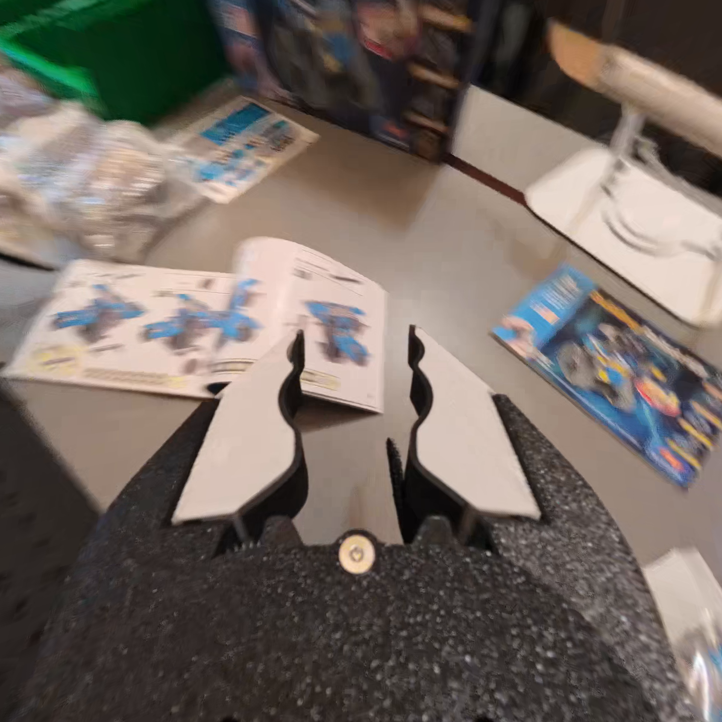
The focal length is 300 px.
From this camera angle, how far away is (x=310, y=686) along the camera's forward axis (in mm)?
39

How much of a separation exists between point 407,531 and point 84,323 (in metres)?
0.335

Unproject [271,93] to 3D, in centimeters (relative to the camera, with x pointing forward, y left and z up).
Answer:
(41.8, 12.4, 36.9)

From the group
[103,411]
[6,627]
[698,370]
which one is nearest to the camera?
[6,627]

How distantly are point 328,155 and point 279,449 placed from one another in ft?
1.372

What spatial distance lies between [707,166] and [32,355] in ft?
7.118

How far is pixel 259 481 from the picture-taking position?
0.222ft

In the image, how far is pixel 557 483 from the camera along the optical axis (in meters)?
0.067

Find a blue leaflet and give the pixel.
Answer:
(609, 371)

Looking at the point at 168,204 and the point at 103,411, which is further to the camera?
the point at 168,204

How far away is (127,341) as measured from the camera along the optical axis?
27.3 centimetres

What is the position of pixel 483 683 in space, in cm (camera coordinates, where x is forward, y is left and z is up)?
(3.9, -1.6, -4.1)

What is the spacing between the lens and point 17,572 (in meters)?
0.188

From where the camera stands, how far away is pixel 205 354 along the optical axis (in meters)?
0.270

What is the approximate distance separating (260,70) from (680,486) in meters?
0.634

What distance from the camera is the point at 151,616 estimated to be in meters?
0.045

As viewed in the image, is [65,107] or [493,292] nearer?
[493,292]

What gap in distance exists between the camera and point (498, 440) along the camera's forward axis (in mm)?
78
